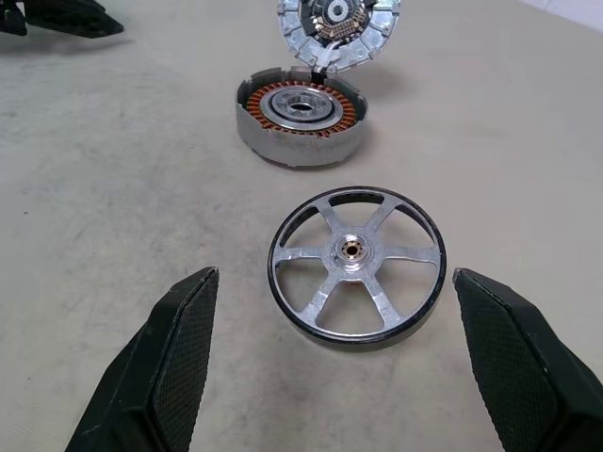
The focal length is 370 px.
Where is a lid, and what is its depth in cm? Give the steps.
Location: (334, 35)
Edge pixels: (283, 36), (389, 36)
Apparent span = 389 - 283 = 106 px
True span ~ 6.8 cm
Distance from the camera = focal length * true span / apparent span = 370 * 6.8 / 106 = 23.7 cm
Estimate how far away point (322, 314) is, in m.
0.147
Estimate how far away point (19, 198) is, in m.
0.176
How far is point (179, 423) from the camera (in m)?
0.072
